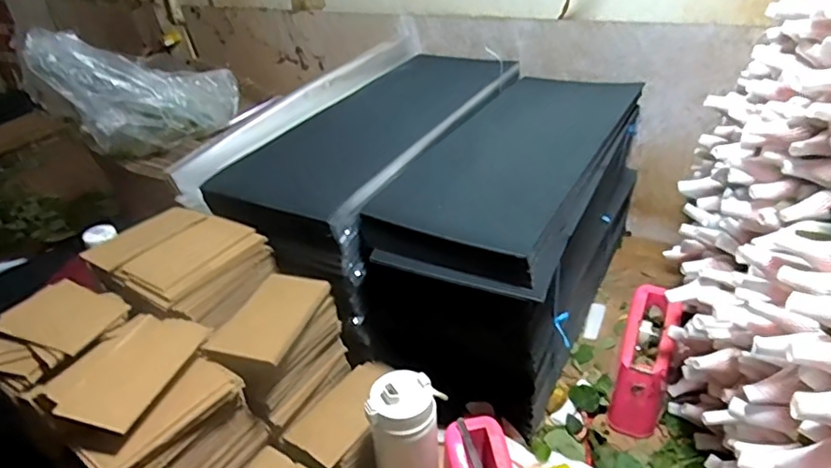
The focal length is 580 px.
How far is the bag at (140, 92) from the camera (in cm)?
92.1
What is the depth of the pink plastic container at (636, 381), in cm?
80.4
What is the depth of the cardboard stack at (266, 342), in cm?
69.4
